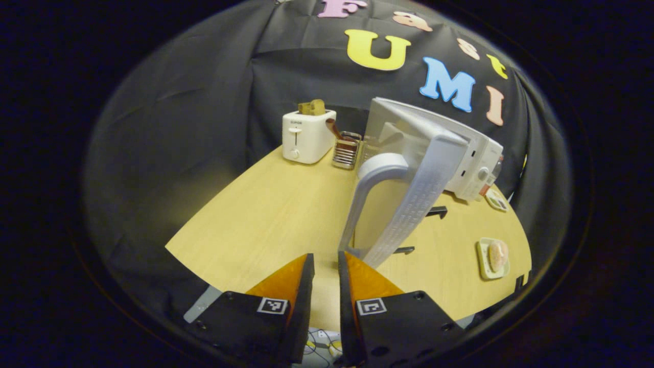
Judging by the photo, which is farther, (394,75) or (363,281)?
(394,75)

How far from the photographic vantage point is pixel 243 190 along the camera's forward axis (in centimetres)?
39.3

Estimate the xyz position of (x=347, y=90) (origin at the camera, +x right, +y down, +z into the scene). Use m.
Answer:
(0.107, -0.567, 0.706)

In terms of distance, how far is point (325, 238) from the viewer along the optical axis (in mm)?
302

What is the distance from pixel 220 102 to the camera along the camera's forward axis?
55.5cm

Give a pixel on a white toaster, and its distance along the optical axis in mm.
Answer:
(307,135), 462 mm

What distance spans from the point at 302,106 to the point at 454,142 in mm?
523

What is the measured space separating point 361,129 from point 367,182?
807 mm

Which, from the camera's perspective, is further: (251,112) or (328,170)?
(251,112)

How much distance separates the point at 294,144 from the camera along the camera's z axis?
1.600 ft

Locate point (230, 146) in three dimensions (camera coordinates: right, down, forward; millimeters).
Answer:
(-505, -242, 730)

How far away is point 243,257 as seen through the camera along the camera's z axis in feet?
0.782

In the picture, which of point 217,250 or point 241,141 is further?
point 241,141

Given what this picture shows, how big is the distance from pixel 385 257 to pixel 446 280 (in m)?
0.217

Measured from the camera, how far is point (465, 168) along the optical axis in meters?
0.364

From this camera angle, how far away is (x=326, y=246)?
28.7 centimetres

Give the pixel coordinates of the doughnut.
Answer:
[496, 252]

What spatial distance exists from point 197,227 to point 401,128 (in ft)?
1.344

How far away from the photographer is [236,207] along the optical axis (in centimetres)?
33.8
